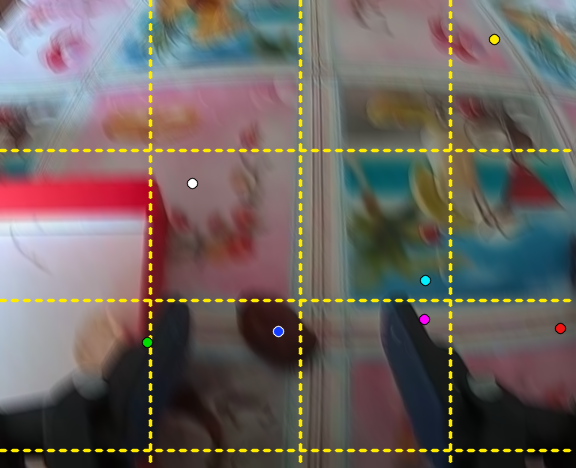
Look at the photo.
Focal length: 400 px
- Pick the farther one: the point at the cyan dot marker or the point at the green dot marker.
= point at the cyan dot marker
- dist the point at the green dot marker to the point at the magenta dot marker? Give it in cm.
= 9.7
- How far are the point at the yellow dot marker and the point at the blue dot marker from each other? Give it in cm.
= 25.7
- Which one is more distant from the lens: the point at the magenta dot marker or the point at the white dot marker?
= point at the white dot marker
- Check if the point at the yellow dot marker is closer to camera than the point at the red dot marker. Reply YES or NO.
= NO
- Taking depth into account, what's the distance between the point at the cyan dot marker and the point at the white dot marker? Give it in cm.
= 10.8
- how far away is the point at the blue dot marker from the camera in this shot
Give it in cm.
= 12.7
